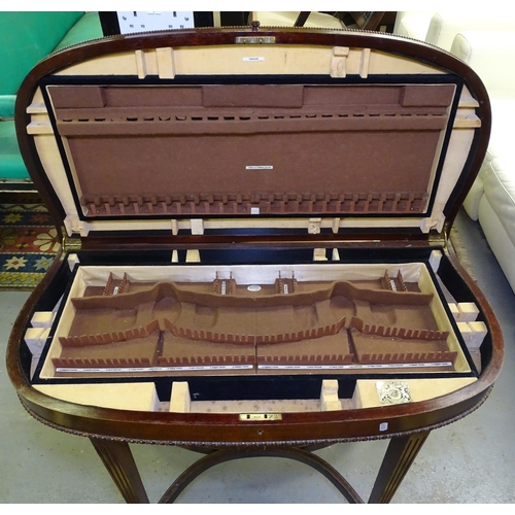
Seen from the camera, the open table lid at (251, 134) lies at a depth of 58in.
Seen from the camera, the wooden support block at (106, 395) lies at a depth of 53in.
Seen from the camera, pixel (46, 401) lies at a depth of 51in.
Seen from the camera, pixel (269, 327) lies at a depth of 60in.
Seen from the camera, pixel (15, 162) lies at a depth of 86in.
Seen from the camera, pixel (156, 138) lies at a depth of 58in.
